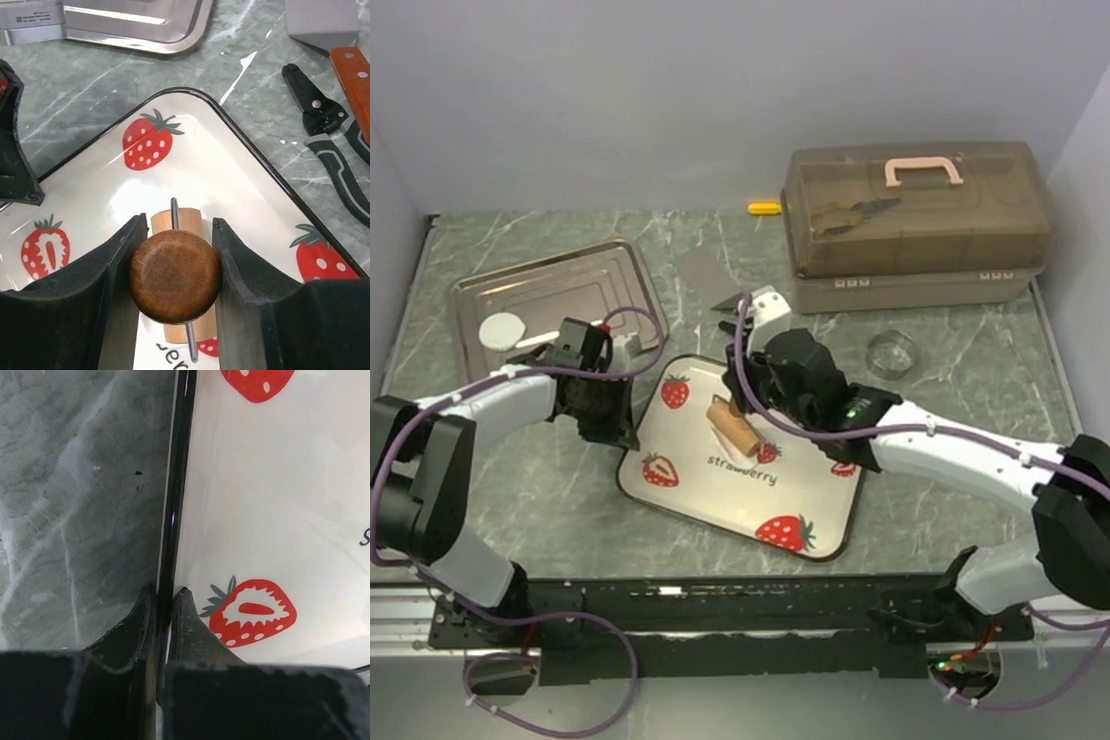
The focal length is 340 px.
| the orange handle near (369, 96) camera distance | 22.6 cm |
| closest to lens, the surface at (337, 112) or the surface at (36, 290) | the surface at (36, 290) |
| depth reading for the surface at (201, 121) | 31.5 cm |
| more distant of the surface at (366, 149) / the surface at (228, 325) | the surface at (366, 149) |
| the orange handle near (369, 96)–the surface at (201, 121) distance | 14.3 cm |
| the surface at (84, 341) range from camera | 6.7 cm |
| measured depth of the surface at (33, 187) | 29.1 cm |
